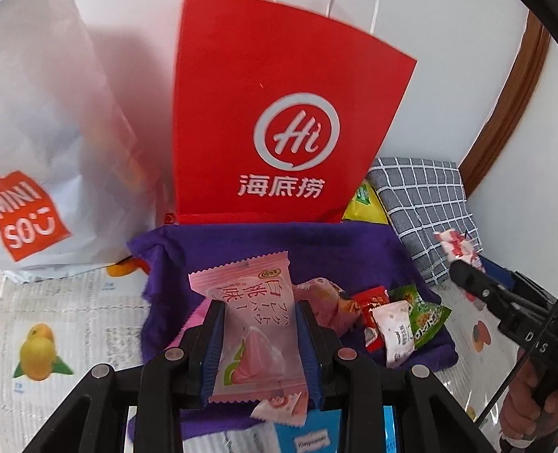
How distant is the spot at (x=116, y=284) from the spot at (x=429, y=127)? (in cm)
Approx. 58.0 cm.
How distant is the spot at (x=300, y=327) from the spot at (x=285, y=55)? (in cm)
Approx. 18.7 cm.
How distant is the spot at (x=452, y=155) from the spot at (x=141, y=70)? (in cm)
Approx. 65.0 cm.
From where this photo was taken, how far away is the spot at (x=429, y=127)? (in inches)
Approx. 16.1 in.
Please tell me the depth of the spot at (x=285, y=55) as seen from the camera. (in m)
Approx. 0.162 m.
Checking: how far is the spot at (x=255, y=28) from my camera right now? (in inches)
Approx. 5.5 in.
